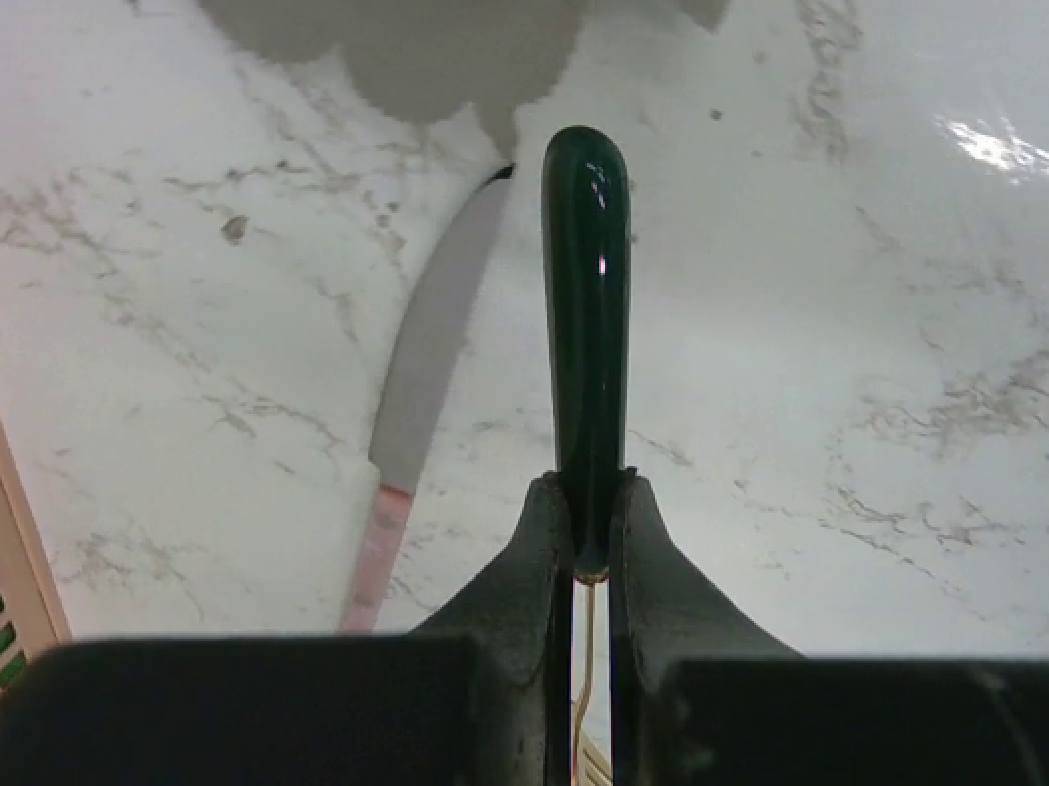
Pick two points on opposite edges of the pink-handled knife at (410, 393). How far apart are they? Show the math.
True span ≈ 1.9 cm
Endpoints: (384, 386), (443, 404)
Apparent span = √((443 − 384)² + (404 − 386)²) = 62 px
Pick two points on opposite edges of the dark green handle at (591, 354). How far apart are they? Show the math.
True span ≈ 1.2 cm
Endpoints: (552, 354), (626, 354)
Apparent span = 626 − 552 = 74 px
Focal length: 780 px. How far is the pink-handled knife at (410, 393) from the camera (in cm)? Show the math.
Depth = focal length × true span ÷ apparent span = 780 × 1.9 ÷ 62 = 23.9 cm
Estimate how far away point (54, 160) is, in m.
0.212
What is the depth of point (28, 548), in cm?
31.5
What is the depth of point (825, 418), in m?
0.213
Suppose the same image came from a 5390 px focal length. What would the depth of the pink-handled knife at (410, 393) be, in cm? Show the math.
Depth = focal length × true span ÷ apparent span = 5390 × 1.9 ÷ 62 = 165.2 cm
